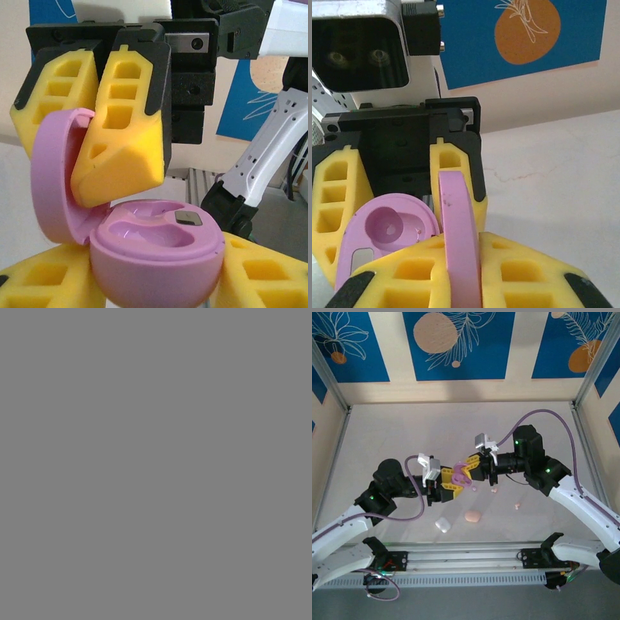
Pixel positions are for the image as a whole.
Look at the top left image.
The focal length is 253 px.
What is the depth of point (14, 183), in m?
0.583
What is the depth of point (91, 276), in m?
0.067
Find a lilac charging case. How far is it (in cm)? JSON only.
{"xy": [156, 260], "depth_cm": 5.7}
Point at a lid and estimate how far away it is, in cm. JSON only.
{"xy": [54, 176], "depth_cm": 6.2}
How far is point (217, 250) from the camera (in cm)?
6.4
